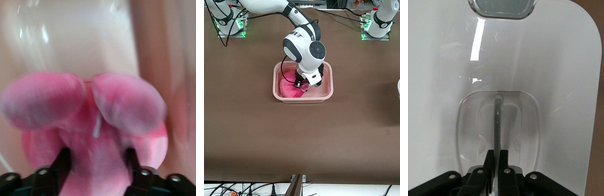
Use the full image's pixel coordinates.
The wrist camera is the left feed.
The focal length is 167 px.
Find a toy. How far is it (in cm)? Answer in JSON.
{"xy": [122, 100], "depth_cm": 13.1}
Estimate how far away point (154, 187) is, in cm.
10.5
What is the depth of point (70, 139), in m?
0.15
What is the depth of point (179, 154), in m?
0.32
